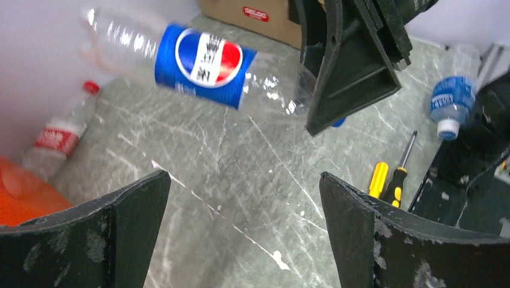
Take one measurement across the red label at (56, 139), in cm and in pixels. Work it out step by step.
True size ≈ 4.2 cm
Edges: (54, 149), (60, 129)
Apparent size = √((60 - 54)² + (149 - 129)²) = 21 px
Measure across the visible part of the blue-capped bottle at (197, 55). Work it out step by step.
True size ≈ 5.2 cm
Edges: (185, 93), (205, 32)
Apparent size = √((205 - 185)² + (93 - 32)²) = 64 px
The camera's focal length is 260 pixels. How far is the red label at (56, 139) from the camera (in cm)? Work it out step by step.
Depth = focal length · true size / apparent size = 260 · 4.2 / 21 = 52.0 cm
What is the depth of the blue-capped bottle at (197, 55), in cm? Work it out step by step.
Depth = focal length · true size / apparent size = 260 · 5.2 / 64 = 21.1 cm
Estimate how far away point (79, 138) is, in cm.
55.0
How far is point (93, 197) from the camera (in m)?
0.487
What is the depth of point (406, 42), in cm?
19.0
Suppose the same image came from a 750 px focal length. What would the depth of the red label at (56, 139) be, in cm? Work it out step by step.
Depth = focal length · true size / apparent size = 750 · 4.2 / 21 = 150.0 cm
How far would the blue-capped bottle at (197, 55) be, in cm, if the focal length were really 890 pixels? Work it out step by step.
Depth = focal length · true size / apparent size = 890 · 5.2 / 64 = 72.3 cm
